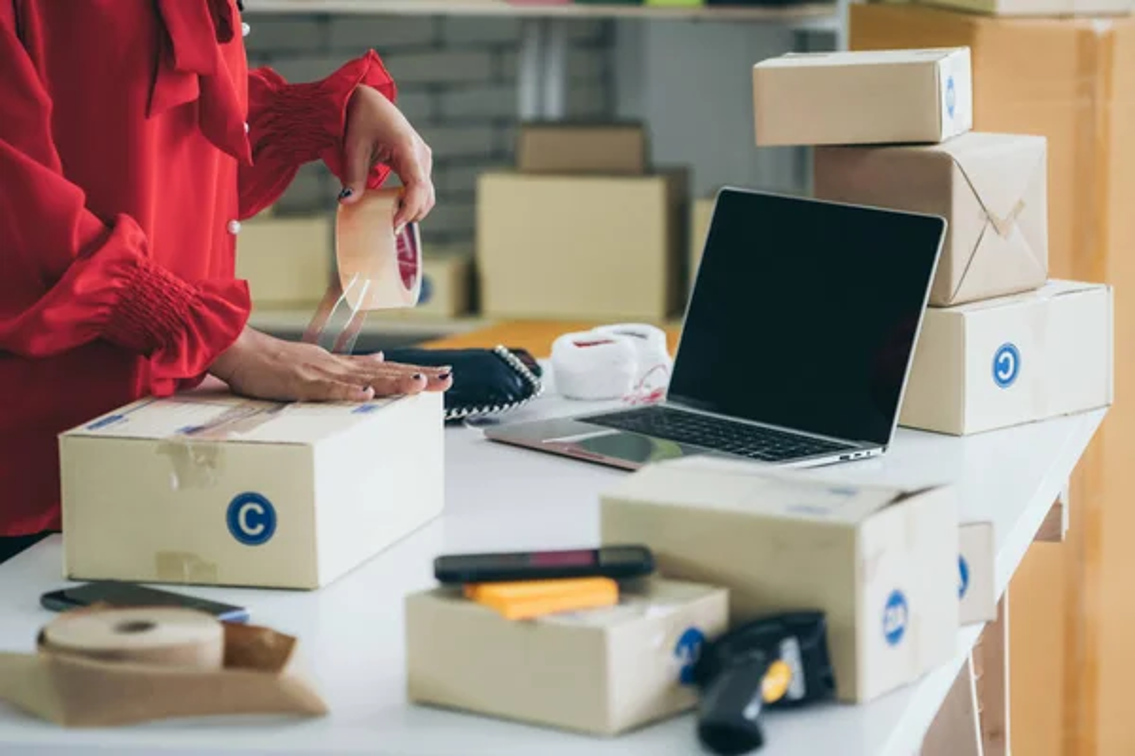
**Question:** Which one is less deep in the scene, the packing tape roll at (140, 637) or the laptop keyboard?
**Answer:** The packing tape roll

**Question:** Which is the more faraway one, the laptop or the shipping box on table at (246, 488)?
**Answer:** The laptop

**Question:** How wide is the laptop from the gripper's point of view? Answer in metres.
**Answer:** Around 0.24 metres

**Question:** Give me the direct distance from the packing tape roll at (140, 637) to the laptop keyboard at (715, 433). Answer in metres.
**Answer:** Around 0.74 metres

**Question:** Check which is bigger: the packing tape roll at (140, 637) or the shipping box on table at (246, 488).
**Answer:** The shipping box on table

